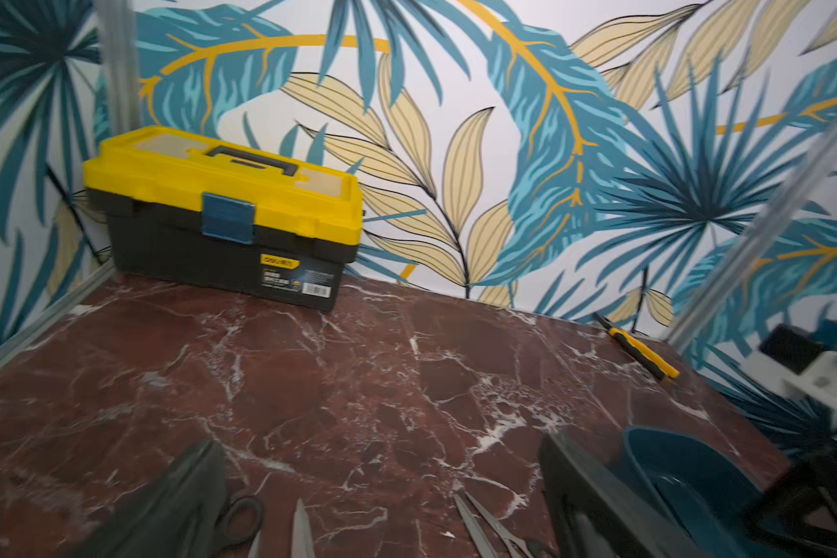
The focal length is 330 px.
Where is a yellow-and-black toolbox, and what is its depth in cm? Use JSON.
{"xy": [225, 215], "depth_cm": 43.9}
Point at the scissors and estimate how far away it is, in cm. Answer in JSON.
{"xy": [515, 540], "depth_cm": 33.1}
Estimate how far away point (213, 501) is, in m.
0.092
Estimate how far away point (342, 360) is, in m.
0.468
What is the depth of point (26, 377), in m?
0.338
